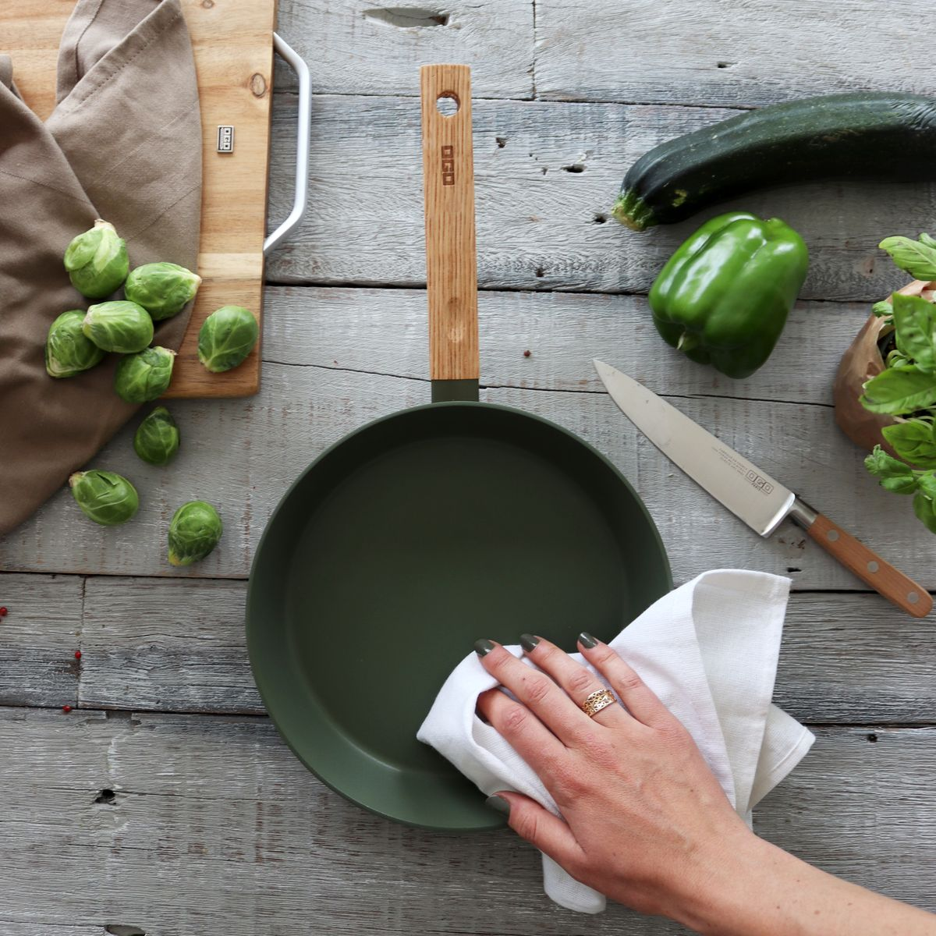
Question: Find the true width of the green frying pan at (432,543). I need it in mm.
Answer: 239

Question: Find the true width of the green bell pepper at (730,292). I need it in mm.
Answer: 78

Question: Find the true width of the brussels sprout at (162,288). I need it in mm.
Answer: 32

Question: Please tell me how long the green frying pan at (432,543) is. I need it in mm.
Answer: 456

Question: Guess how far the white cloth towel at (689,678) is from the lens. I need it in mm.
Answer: 581

